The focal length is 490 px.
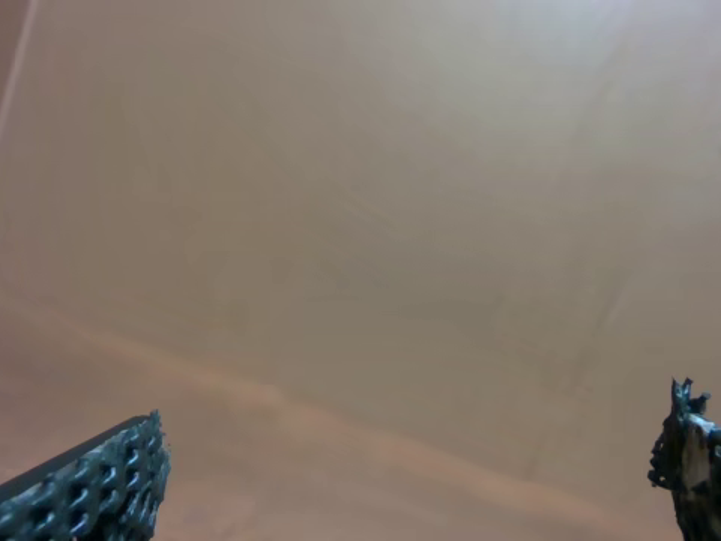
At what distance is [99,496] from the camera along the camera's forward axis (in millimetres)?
79

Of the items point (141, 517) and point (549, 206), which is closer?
point (141, 517)

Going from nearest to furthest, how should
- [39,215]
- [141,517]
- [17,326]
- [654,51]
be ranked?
[141,517] < [654,51] < [17,326] < [39,215]

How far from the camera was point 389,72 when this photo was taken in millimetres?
600

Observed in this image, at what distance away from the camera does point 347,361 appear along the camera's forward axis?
66.5 centimetres

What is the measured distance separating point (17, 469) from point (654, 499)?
0.773 m

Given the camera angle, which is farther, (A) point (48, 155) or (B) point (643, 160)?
(A) point (48, 155)

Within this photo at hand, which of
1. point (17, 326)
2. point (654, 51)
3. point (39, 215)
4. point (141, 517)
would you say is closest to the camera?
point (141, 517)

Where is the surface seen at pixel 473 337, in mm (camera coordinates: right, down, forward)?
(154, 90, 650)

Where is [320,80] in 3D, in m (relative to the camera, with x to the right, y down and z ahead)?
(-0.048, -0.235, 0.607)

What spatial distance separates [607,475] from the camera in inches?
26.51

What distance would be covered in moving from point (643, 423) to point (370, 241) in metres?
0.464

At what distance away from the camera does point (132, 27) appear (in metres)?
0.613

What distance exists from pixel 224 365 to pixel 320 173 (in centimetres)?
28.9

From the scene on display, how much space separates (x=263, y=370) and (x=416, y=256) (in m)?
0.258

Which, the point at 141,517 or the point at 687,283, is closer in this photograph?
the point at 141,517

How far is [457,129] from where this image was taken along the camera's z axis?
1.983 ft

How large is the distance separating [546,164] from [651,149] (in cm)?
13.6

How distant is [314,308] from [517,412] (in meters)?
0.316

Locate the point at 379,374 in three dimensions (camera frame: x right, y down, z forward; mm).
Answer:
(27, 142, 666)

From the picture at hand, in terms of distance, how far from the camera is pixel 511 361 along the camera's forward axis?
652 mm

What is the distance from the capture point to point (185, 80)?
2.030 ft

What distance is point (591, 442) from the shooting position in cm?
66.6
